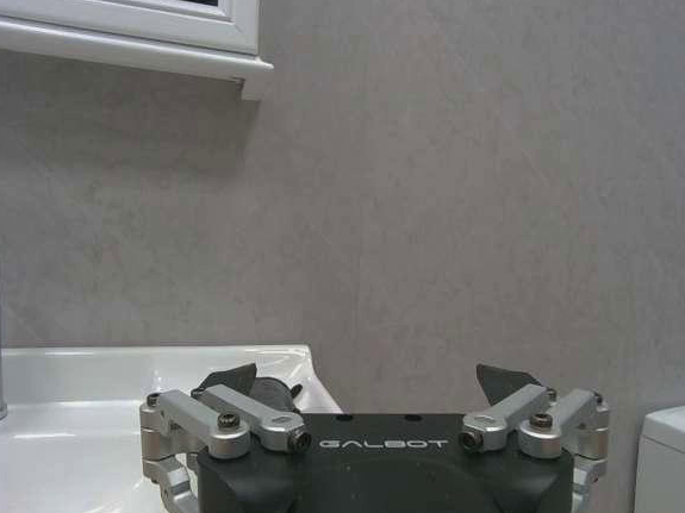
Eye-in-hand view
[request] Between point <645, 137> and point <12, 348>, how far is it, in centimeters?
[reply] Straight line: 111 cm.
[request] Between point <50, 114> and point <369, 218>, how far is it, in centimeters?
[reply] Straight line: 46 cm.
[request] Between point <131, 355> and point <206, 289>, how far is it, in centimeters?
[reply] Straight line: 13 cm.
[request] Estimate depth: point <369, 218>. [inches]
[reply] Point <369, 218> sits about 29 in away.
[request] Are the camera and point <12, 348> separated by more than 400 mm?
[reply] Yes
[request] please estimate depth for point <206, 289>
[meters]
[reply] 0.67 m.
